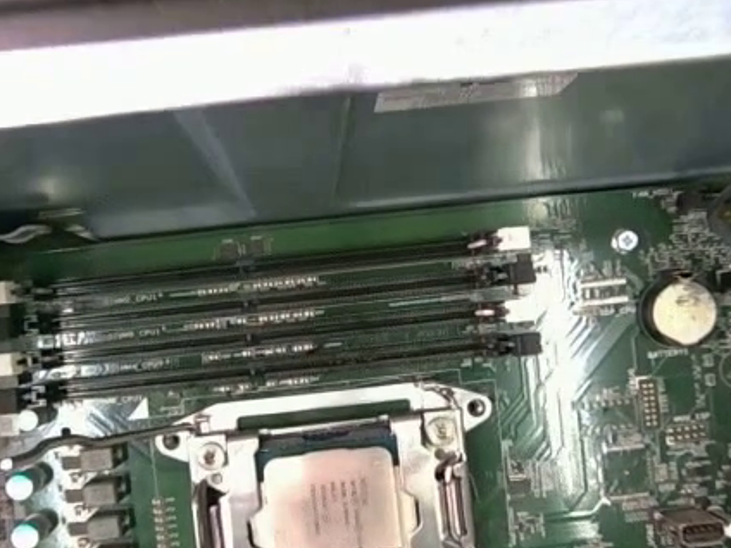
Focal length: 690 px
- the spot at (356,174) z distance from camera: 16 cm
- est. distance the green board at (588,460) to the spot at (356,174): 12 cm
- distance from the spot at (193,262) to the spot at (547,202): 11 cm
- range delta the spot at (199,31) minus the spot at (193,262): -15 cm
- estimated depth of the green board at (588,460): 22 cm
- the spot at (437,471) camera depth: 21 cm
